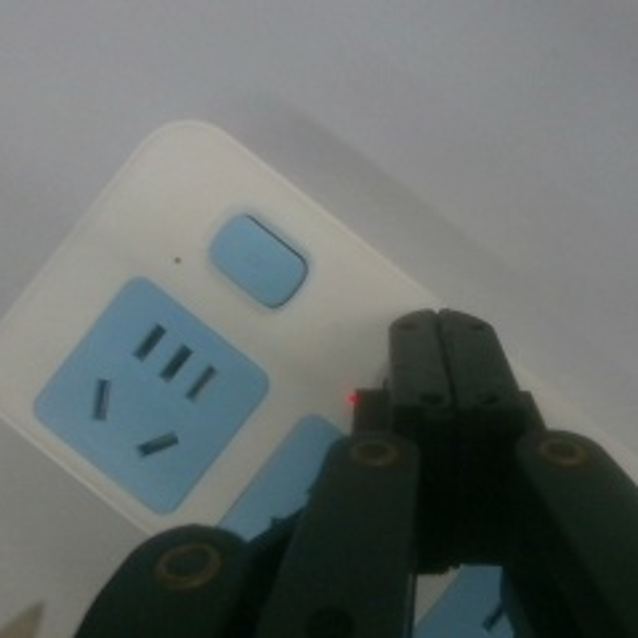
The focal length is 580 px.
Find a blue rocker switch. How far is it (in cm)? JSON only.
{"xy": [256, 261], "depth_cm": 10.5}
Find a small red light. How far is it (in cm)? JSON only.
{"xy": [352, 397], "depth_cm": 10.7}
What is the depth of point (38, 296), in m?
0.109
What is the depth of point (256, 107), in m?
0.138
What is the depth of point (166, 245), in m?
0.107
